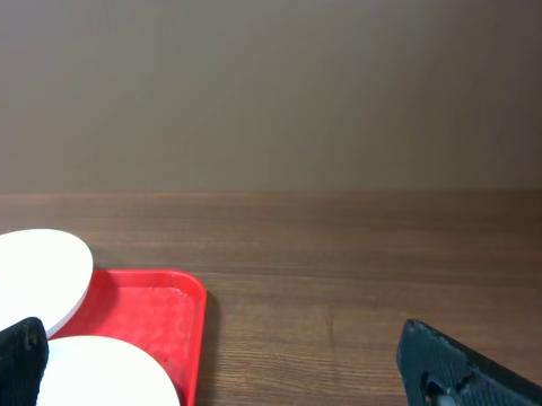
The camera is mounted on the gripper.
If the camera swivels sideways, in which direction, left or right, does the white plate at 16,276 get centred before it is lost?
A. right
B. left
B. left
Hooking the tray at 143,303 and towing it leftward across the picture would take it which way, away from the centre or toward the centre?
A. away from the centre
B. toward the centre
A. away from the centre
